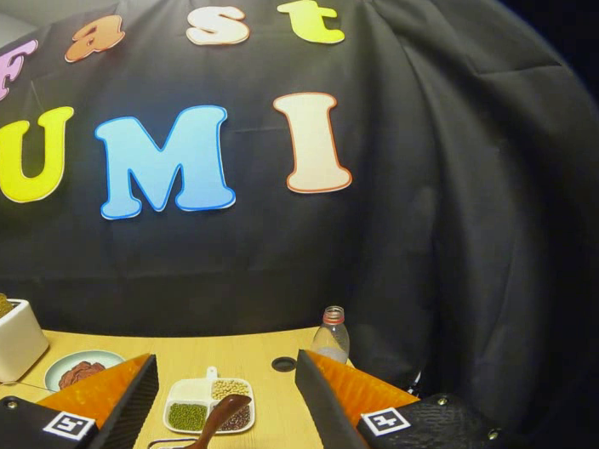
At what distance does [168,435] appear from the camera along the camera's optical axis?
0.269m

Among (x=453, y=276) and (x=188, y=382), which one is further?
(x=453, y=276)

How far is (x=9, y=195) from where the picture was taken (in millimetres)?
433

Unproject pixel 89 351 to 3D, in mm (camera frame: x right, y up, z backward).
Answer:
(-453, -332, -416)

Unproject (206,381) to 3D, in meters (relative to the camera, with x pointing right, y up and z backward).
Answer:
(-0.157, -0.340, -0.418)

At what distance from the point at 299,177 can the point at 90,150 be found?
0.552 m

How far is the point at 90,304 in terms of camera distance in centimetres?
55.4

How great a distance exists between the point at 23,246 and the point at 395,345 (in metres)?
1.147

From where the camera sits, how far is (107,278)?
567 mm

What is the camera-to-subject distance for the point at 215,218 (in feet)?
2.076

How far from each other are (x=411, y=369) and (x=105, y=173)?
1.084 m

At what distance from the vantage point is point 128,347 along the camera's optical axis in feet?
1.656

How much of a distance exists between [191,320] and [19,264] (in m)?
0.573

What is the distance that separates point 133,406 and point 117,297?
2.165 feet

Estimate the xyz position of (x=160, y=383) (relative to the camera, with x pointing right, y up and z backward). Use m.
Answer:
(-0.251, -0.361, -0.400)

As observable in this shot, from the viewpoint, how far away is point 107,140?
1.785 ft

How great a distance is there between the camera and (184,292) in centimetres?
62.5

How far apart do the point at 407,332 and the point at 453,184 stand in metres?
0.467

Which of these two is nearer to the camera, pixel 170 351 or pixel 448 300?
pixel 170 351

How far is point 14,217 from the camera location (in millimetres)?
453

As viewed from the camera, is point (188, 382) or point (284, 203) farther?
point (284, 203)
